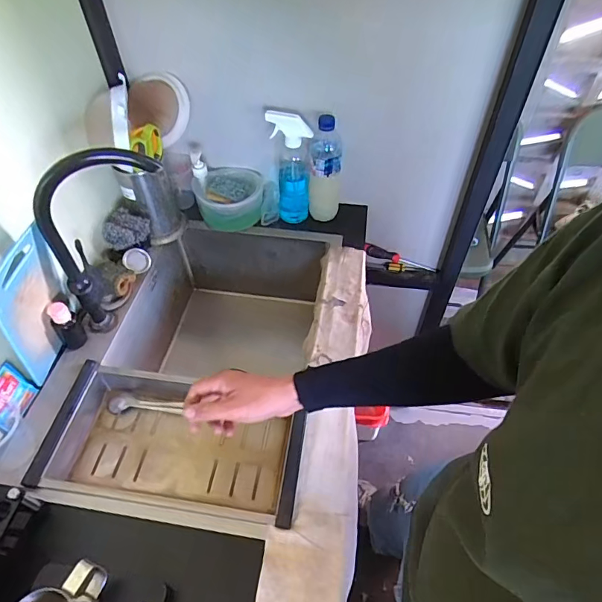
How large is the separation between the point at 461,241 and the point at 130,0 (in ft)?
2.791

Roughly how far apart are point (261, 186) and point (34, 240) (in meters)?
0.507

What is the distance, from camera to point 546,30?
0.680 meters

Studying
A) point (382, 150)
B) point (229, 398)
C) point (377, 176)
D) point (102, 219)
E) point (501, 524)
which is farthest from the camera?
point (377, 176)

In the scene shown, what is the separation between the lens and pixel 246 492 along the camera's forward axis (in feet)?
2.106

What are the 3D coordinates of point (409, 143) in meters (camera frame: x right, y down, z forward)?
(0.256, -0.373, 1.015)

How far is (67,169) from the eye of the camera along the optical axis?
55.8 cm

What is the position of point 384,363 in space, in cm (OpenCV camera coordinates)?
(10.2, 7.6, 52.1)

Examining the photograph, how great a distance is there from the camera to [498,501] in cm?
26.8

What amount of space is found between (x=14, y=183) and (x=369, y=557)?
136.5 centimetres

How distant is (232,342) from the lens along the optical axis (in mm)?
1228

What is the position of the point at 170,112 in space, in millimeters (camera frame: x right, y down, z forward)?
(-243, -353, 802)

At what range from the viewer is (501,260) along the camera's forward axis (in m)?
2.131

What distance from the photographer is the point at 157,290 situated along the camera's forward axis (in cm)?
91.6

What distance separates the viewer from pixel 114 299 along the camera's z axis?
0.792 metres

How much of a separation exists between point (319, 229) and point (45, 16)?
0.593 metres

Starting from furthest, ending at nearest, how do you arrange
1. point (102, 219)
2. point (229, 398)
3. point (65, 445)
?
point (102, 219)
point (65, 445)
point (229, 398)

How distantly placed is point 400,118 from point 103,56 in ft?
1.862

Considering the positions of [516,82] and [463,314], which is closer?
[463,314]

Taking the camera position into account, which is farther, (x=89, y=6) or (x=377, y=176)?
(x=377, y=176)

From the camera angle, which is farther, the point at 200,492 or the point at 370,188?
the point at 370,188

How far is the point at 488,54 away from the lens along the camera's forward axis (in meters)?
0.794

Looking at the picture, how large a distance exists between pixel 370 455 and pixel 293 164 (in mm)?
1082
